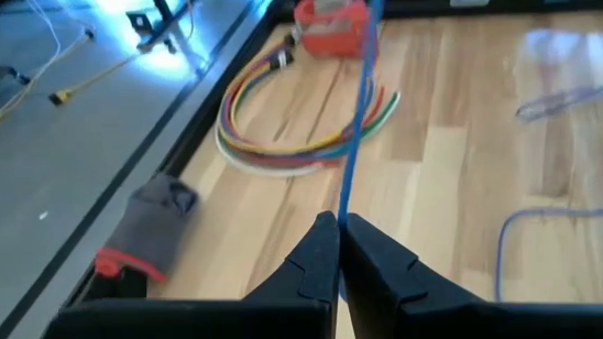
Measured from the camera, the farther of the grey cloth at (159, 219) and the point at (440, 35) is the point at (440, 35).
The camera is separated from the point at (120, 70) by 261.4 centimetres.
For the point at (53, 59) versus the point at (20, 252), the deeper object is the point at (53, 59).
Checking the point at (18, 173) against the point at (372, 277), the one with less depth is the point at (372, 277).
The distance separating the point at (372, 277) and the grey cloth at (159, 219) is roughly 32.3 centimetres.
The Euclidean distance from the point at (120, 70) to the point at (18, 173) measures 100.1 centimetres.
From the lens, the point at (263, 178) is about 41.1 centimetres away.
